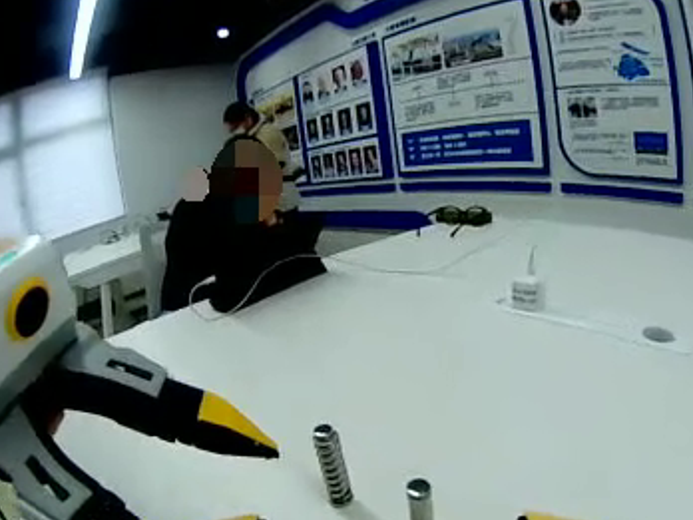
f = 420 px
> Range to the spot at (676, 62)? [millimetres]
It's 1356mm away.
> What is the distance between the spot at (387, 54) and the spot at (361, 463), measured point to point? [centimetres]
That's roughly 303.6cm.
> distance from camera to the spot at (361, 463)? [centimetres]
Maybe 27.2cm.
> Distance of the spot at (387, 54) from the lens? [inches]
The spot at (387, 54) sits about 110.4in away.
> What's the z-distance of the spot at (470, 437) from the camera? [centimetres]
Approximately 27.7cm.
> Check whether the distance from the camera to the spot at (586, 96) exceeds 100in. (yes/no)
no
